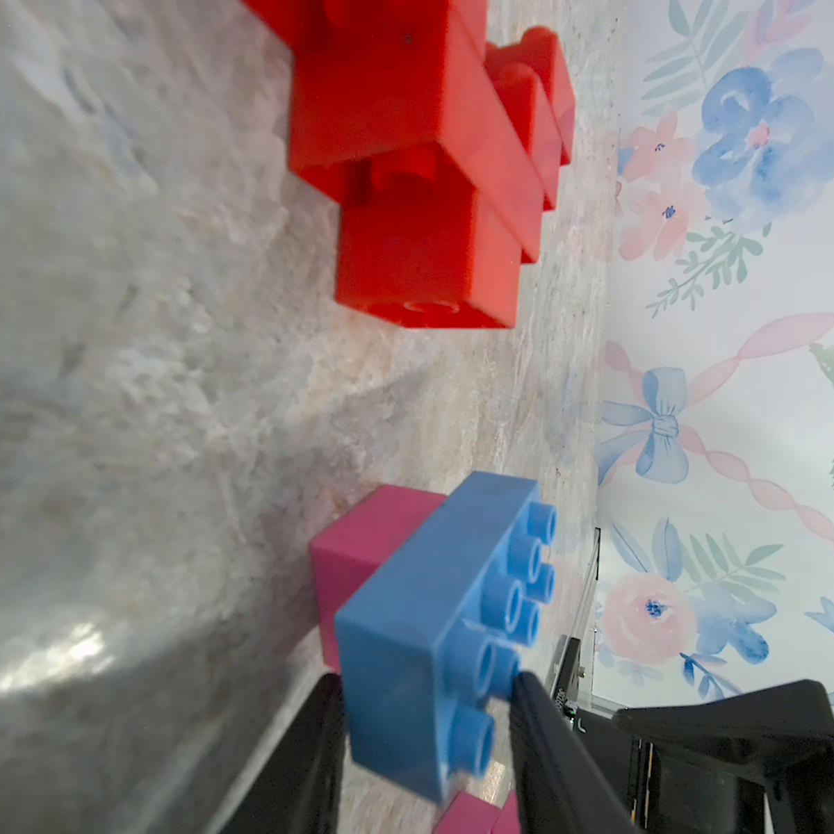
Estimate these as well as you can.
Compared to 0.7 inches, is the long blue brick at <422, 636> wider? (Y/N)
Y
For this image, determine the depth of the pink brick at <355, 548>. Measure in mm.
95
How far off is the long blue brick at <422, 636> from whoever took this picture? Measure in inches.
2.9
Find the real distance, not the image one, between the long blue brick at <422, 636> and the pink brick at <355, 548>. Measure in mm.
27
